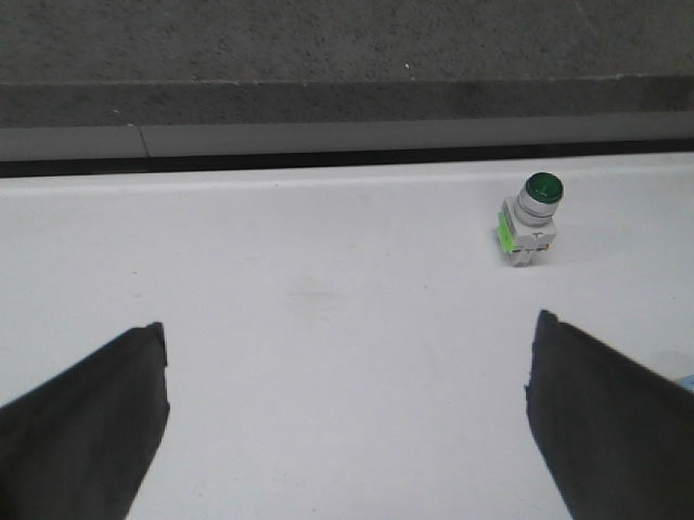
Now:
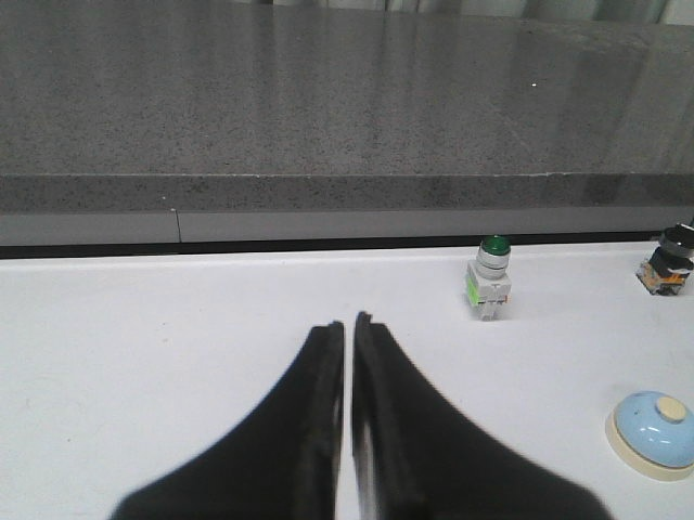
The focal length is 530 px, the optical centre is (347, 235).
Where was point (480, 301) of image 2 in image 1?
[515, 249]
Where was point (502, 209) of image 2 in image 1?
[552, 118]
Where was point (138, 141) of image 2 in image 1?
[75, 25]
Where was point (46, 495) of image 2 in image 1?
out of view
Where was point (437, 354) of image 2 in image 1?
[458, 313]
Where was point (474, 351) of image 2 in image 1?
[502, 308]
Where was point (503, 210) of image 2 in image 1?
[553, 118]
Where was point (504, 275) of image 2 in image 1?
[550, 222]
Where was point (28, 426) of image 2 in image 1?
out of view
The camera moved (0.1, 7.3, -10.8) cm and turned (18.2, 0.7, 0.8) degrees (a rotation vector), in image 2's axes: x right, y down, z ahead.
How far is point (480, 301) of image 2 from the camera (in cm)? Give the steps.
In image 1: (515, 249)
Lens distortion: small
Without the rotation = (515, 249) rotated by (-18.2, -0.7, -0.8) degrees = (519, 422)
Shift in y = 422 - 301 = 121 px
Pixels from centre = 422 - 235 = 187 px
Depth = (focal length · move down - pixels from centre · move ahead) / shift = (530 · 7.3 - 187 · (-10.8)) / 121 = (3869 - (-2019.6)) / 121 = 5888.6 / 121 = 48.7 cm
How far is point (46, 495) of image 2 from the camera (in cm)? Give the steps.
In image 1: out of view, so can't triangulate
Depth ≈ 34.2 cm
